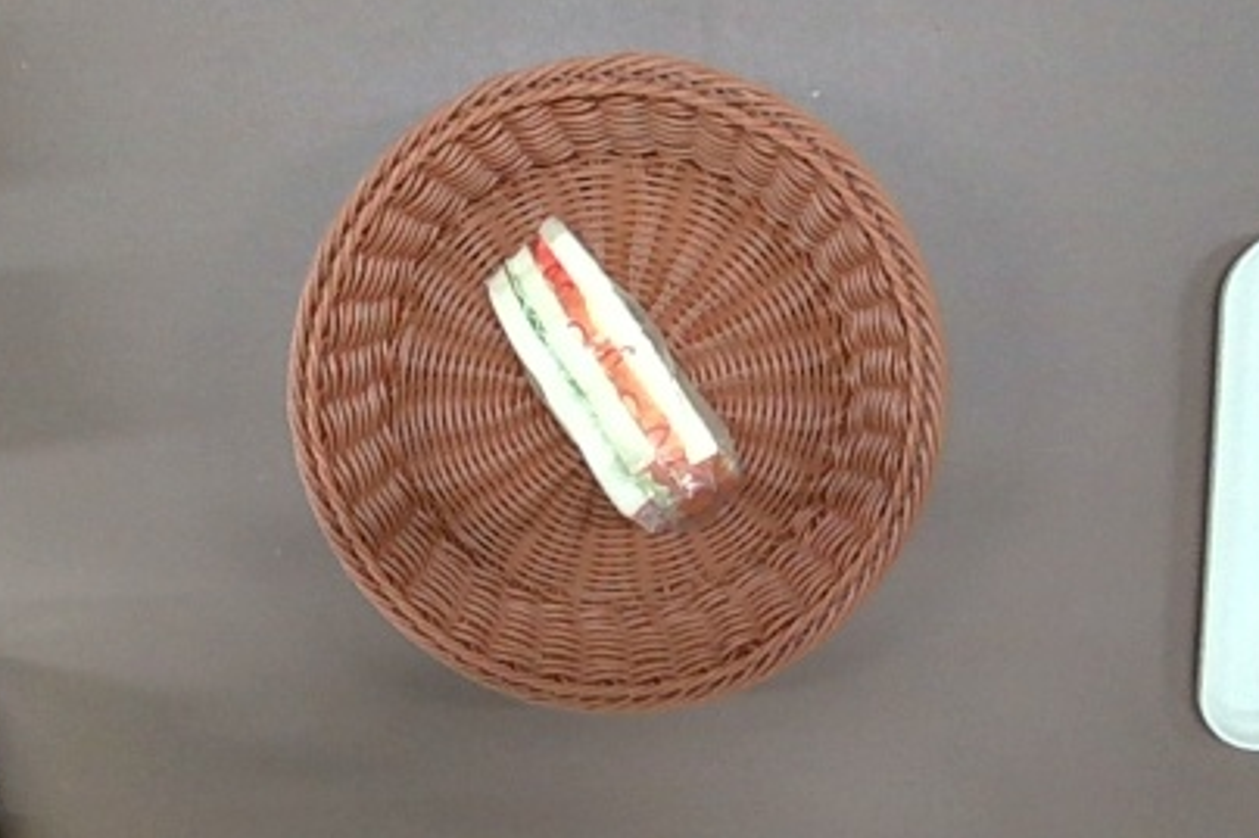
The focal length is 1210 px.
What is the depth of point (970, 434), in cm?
59.9
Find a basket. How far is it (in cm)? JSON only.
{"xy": [425, 496], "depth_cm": 59.5}
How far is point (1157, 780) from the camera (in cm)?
64.5
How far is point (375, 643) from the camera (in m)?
0.629
